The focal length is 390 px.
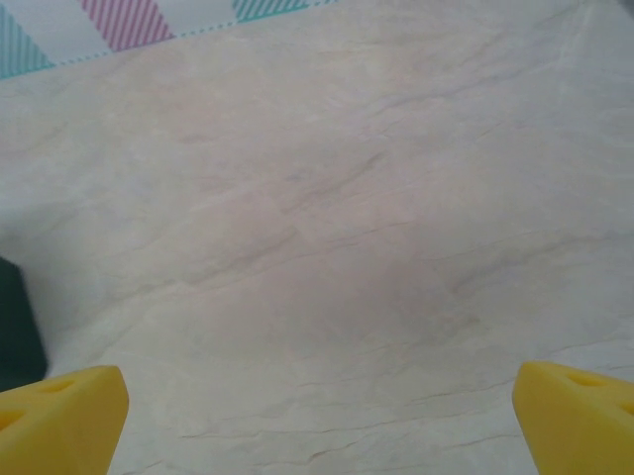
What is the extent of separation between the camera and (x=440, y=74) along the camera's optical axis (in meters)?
0.353

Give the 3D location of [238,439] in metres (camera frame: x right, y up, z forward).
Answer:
(-0.044, -0.119, 0.229)

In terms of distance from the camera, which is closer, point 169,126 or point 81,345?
point 81,345

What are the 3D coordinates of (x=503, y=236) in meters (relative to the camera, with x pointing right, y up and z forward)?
(0.130, 0.002, 0.262)

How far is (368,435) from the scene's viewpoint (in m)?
0.217

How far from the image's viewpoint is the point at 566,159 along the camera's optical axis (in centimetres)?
28.3

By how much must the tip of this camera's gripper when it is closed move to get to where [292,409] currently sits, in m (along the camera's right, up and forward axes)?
(-0.013, -0.067, 0.140)

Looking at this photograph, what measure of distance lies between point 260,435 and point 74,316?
0.575 ft

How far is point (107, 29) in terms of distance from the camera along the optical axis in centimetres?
48.2

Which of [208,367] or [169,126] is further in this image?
[169,126]

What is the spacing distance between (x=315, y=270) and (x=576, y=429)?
209 mm

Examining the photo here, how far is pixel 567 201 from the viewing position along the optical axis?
10.48 inches

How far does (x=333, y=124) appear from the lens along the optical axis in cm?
34.7

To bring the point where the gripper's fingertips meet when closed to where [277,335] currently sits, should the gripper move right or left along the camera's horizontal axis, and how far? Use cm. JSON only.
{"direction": "left", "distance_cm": 2.4}

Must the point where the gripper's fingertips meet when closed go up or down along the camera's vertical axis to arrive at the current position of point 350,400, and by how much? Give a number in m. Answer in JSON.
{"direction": "down", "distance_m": 0.060}

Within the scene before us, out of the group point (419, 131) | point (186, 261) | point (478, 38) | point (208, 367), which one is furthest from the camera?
point (478, 38)

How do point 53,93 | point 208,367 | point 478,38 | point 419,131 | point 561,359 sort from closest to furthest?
point 561,359, point 208,367, point 419,131, point 478,38, point 53,93

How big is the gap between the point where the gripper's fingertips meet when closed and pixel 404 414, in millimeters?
151

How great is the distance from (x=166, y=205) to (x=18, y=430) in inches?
11.38

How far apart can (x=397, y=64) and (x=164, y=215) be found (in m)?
0.257

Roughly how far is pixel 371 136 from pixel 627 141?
0.187m

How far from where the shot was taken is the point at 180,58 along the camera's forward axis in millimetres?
448

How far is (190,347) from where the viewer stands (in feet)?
0.869

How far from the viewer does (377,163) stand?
31.4 cm

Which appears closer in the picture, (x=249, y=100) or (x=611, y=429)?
(x=611, y=429)

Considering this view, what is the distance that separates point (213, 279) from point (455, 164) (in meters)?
0.204

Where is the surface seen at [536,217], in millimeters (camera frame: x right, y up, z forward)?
(153, 15, 265)
